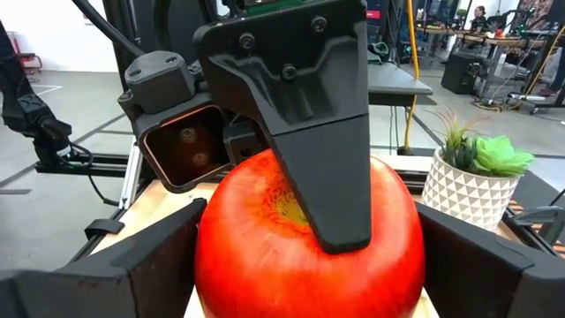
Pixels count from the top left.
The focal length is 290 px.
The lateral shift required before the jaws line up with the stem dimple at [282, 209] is 10 mm to the left.
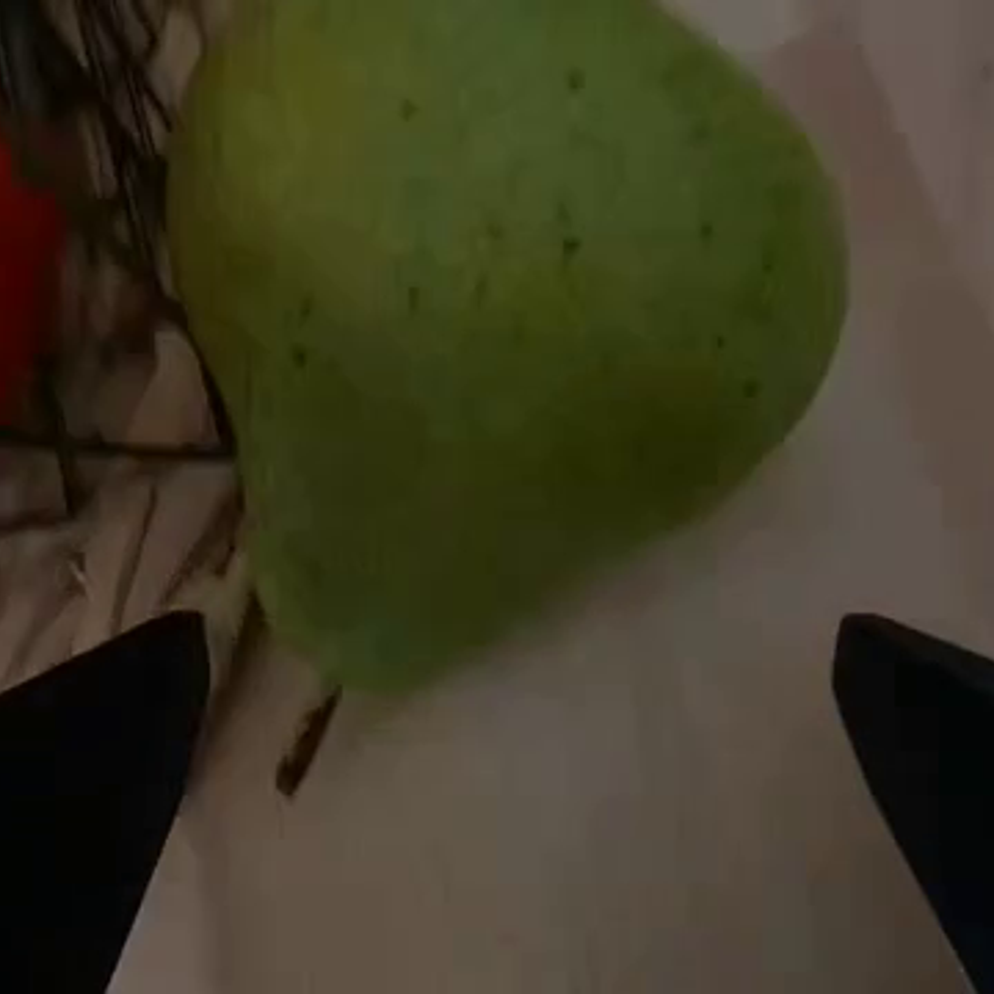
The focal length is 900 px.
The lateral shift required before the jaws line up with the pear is 6 mm to the left.
